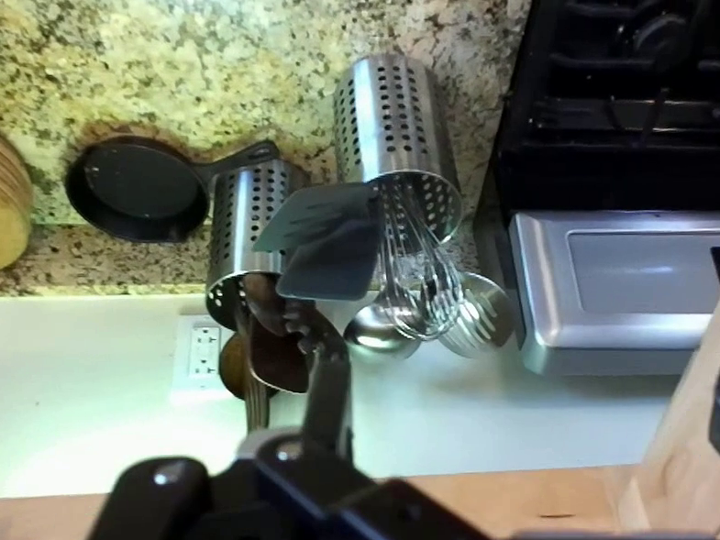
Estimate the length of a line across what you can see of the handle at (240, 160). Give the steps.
True size ~ 9.9 cm
Edges: (198, 175), (277, 148)
Apparent size = sqrt((277 - 198)**2 + (175 - 148)**2) = 83 px
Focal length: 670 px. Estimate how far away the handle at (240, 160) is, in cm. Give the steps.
Distance = focal length * true size / apparent size = 670 * 9.9 / 83 = 79.9 cm
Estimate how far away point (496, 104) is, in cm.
76.4
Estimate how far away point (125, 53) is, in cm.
66.7
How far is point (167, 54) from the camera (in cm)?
67.3
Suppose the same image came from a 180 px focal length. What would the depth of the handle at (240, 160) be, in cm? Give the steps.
Distance = focal length * true size / apparent size = 180 * 9.9 / 83 = 21.5 cm
